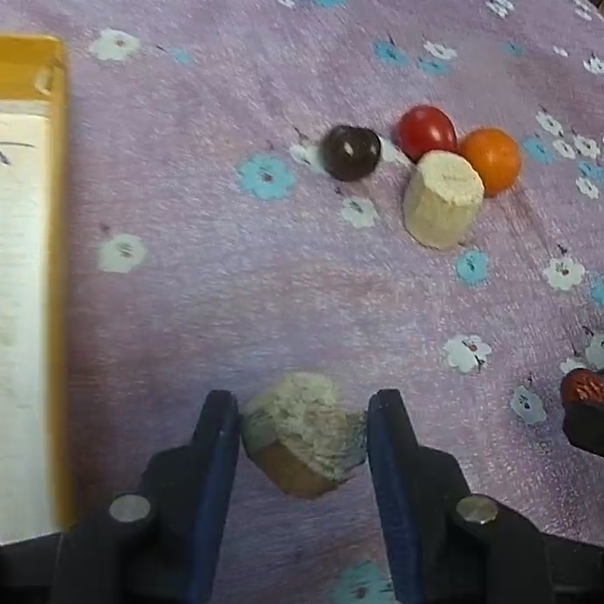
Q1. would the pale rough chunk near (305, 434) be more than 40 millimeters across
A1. no

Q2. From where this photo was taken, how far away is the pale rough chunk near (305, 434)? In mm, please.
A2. roughly 104 millimeters

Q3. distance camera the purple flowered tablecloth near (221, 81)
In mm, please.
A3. roughly 253 millimeters

